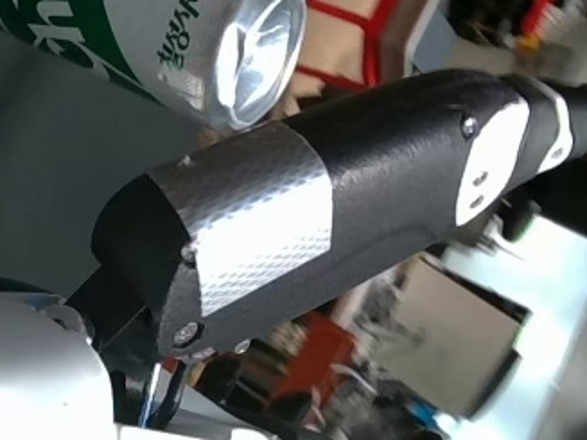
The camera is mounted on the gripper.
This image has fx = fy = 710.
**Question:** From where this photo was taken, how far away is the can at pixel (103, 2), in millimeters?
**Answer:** 199 millimeters.

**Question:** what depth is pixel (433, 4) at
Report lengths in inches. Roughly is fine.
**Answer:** 87 inches.

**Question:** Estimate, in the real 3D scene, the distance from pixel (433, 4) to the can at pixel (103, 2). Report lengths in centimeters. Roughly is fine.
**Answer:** 216 centimeters.

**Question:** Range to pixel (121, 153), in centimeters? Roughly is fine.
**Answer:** 44 centimeters.

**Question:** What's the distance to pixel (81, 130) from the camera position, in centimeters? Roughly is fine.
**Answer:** 39 centimeters.

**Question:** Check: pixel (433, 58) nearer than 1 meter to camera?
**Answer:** No.

